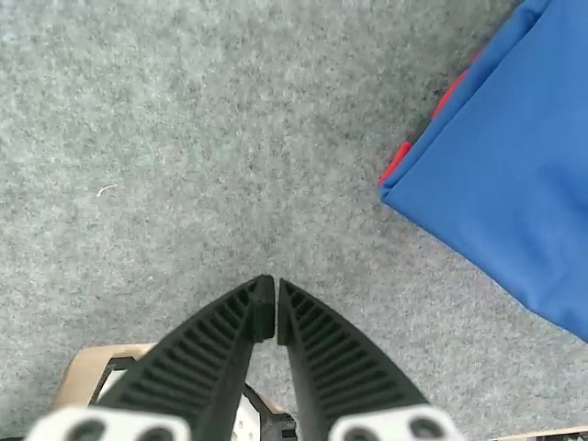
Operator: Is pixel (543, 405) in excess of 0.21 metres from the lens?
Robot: yes
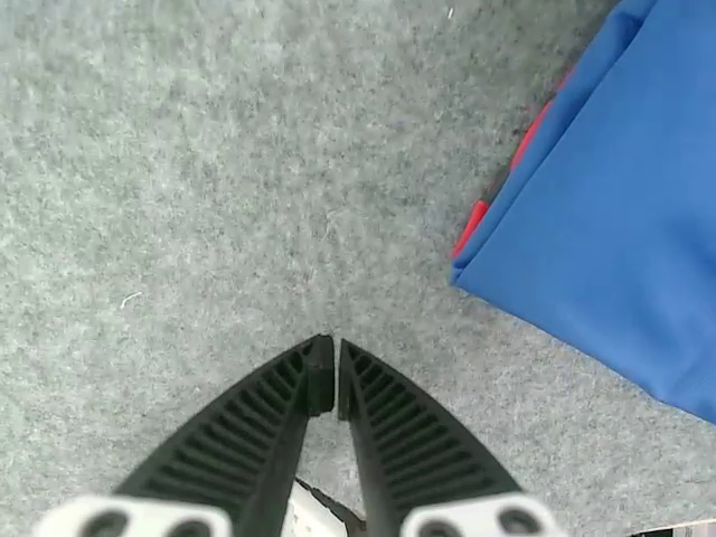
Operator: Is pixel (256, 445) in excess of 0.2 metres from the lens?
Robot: no
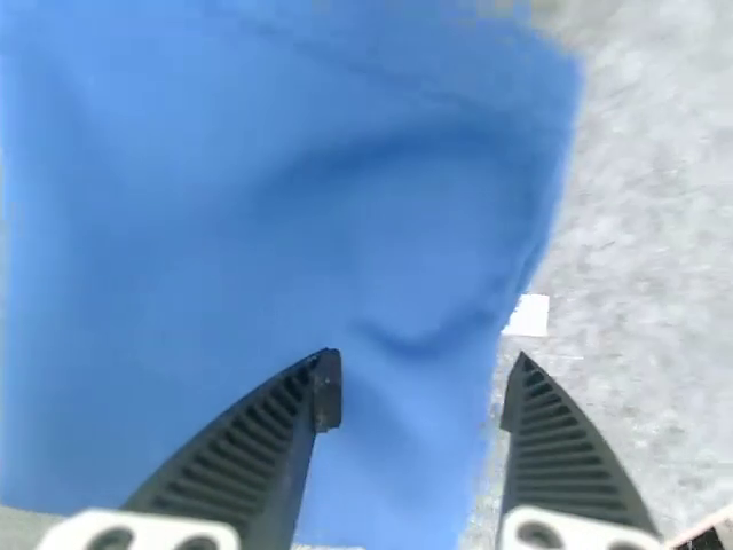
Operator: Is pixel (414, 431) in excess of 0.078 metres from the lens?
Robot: yes
